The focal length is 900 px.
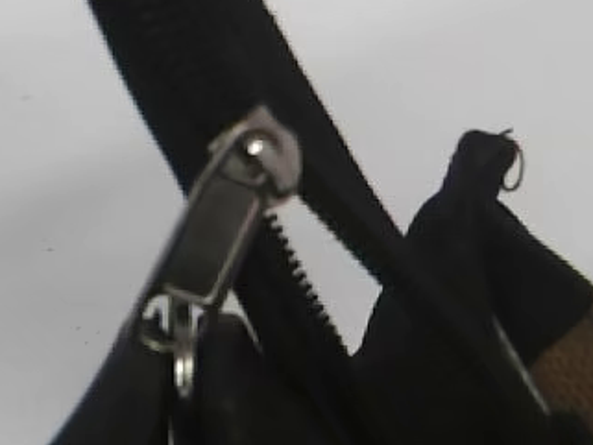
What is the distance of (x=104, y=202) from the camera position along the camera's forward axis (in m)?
0.354

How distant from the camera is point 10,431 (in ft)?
1.011

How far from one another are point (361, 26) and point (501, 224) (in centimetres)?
25.7

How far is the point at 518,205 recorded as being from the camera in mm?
360

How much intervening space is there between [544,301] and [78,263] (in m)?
0.220

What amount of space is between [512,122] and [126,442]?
31.8 centimetres

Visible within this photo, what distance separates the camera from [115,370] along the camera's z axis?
10.0 centimetres

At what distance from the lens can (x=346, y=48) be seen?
398 mm

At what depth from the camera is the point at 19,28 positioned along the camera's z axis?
39.6 cm

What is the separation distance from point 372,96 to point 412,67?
2.4cm

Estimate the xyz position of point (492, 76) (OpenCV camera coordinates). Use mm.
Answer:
(81, -61, 392)

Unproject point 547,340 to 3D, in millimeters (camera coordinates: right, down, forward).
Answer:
(42, 20, 161)

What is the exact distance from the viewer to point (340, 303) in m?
0.341

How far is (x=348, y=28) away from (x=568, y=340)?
26.7 centimetres

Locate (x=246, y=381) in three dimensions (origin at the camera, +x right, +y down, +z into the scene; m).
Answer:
(-0.005, 0.017, 0.099)

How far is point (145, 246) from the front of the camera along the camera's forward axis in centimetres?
34.6

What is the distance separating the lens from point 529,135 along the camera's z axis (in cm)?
37.8

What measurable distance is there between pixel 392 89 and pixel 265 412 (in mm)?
307
